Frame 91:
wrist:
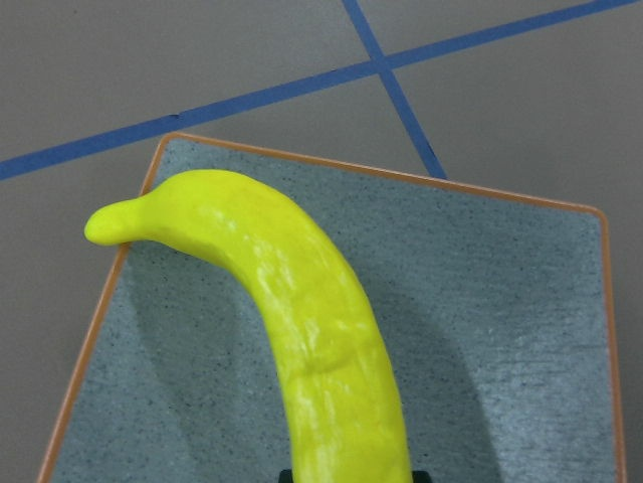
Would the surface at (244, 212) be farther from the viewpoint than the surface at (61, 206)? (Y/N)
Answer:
N
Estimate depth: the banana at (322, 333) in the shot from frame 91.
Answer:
Roughly 13.2 centimeters from the viewpoint.
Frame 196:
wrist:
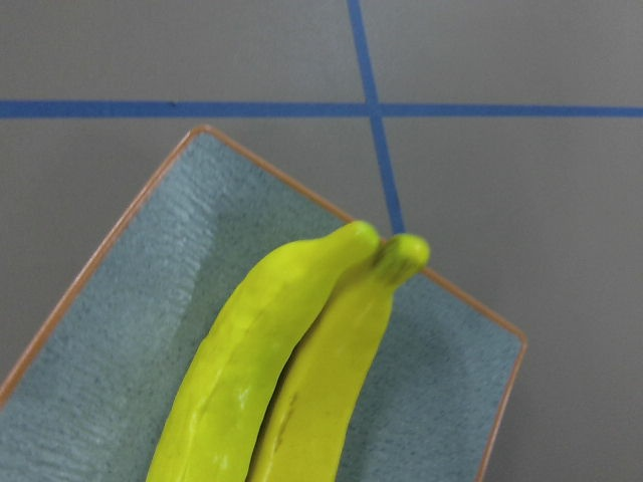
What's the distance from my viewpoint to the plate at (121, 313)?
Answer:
The camera is 19.4 centimeters from the plate at (121, 313).
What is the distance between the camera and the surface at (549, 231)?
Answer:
Maybe 37.2 centimeters.
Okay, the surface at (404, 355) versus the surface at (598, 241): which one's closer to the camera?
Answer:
That would be the surface at (404, 355).
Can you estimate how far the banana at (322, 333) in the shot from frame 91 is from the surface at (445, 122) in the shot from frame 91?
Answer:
Roughly 21.7 centimeters.
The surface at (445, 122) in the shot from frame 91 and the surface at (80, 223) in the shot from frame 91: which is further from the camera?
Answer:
My answer is the surface at (445, 122) in the shot from frame 91.
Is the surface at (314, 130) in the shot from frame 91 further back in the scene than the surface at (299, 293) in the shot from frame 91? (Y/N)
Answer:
Y
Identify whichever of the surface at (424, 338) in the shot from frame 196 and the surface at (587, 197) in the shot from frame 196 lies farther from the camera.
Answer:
The surface at (587, 197) in the shot from frame 196 lies farther out.
